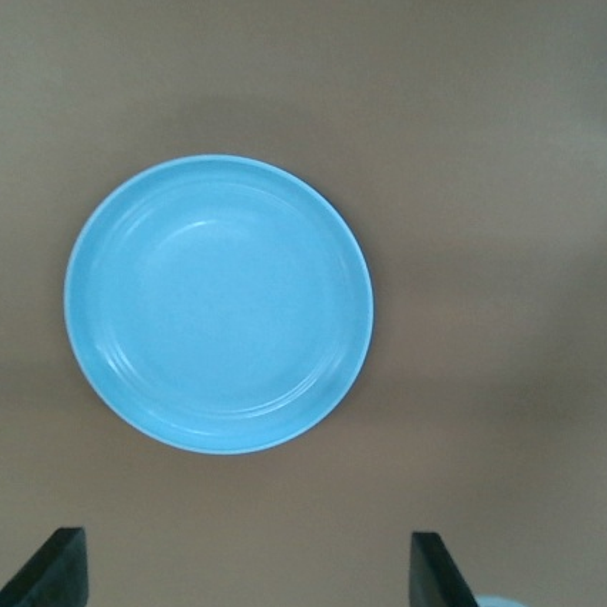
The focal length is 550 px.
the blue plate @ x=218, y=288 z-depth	37.1 centimeters
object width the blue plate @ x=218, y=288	20.0 centimeters
